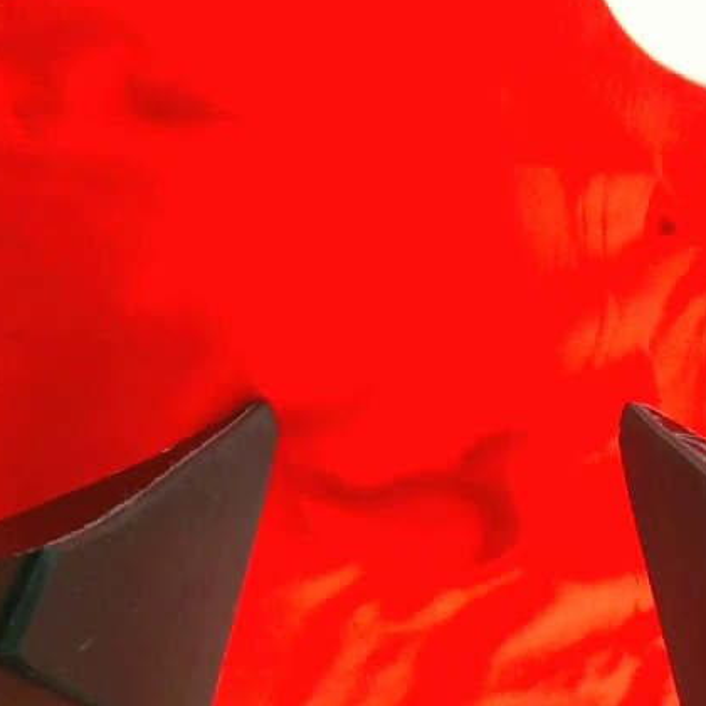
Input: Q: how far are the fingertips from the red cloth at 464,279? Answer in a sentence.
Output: Measured at the fingertips, my distance to the red cloth at 464,279 is 39 mm.
